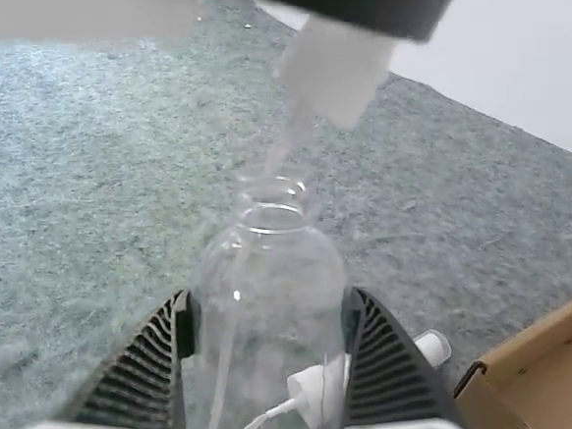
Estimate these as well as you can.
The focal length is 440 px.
From the camera's point of view, is the spot at (171, 315) or the spot at (121, 413) farther away? the spot at (171, 315)
Let me know whether the spot at (379, 352) is farther from the camera than 4 cm. yep
How far does the spot at (370, 335) lie from the point of view of this shot? Round it. about 10 cm
